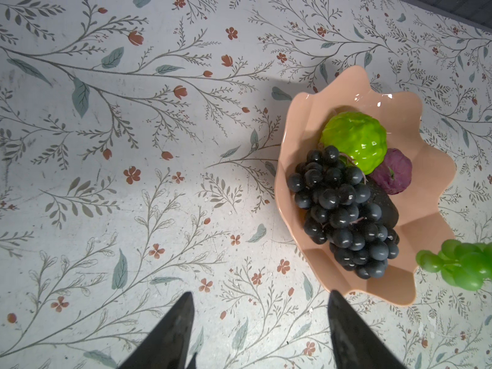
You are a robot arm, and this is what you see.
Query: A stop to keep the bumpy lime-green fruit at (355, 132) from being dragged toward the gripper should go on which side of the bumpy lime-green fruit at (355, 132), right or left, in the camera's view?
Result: Left.
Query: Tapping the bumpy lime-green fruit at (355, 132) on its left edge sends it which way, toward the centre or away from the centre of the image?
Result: Away from the centre.
